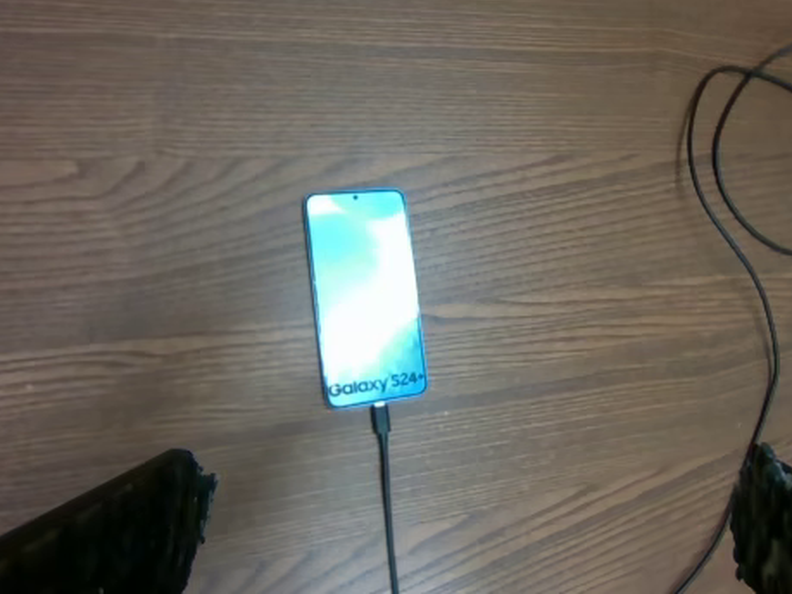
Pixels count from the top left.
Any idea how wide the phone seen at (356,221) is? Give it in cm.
7.4 cm
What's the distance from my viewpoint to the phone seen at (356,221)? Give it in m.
0.415 m
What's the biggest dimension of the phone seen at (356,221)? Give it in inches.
6.0 in
